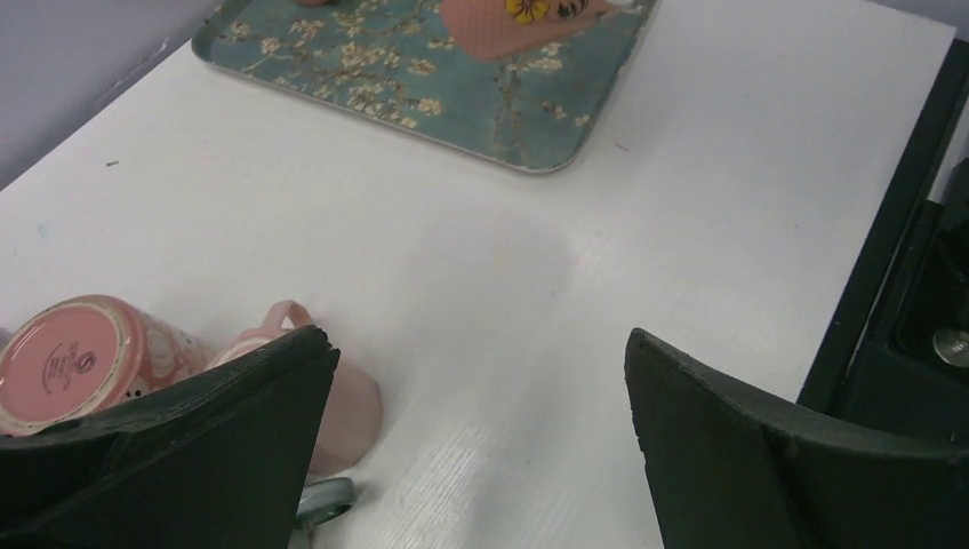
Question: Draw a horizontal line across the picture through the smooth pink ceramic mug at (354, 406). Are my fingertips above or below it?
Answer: In the picture, the fingertips are above the smooth pink ceramic mug at (354, 406).

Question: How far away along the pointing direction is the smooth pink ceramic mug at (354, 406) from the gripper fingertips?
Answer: Looks like 5.4 centimeters.

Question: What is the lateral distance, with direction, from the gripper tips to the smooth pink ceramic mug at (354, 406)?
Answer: Roughly 8.3 centimeters to the left.

